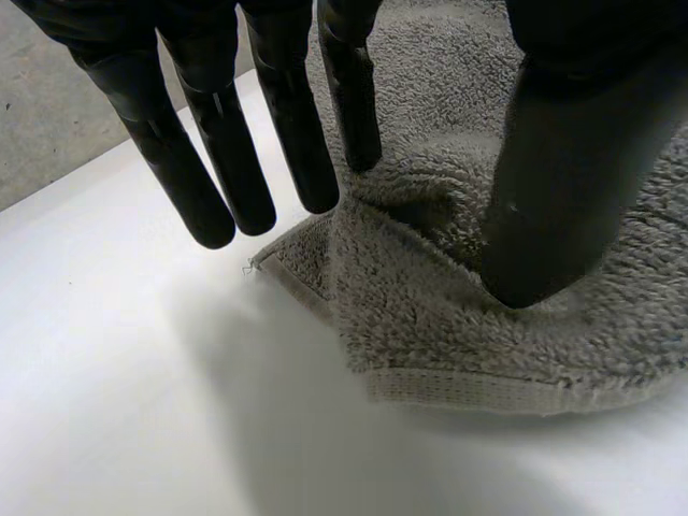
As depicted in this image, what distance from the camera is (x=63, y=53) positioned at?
0.536 m

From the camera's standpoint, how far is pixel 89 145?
582 millimetres

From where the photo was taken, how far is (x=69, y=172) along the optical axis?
22.74 inches

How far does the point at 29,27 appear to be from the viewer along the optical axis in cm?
50.8

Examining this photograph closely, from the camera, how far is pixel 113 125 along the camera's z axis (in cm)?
59.2

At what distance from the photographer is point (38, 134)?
54.4 cm

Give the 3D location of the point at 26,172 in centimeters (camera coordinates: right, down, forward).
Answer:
(-41.8, -11.7, 54.9)

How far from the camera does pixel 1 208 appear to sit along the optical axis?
54.6cm

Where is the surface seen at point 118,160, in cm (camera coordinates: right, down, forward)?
(-27.5, -12.3, 51.0)

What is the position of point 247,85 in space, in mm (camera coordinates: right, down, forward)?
(-135, -245, 583)

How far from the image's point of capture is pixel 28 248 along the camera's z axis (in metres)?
0.390

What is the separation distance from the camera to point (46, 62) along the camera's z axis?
1.729 ft
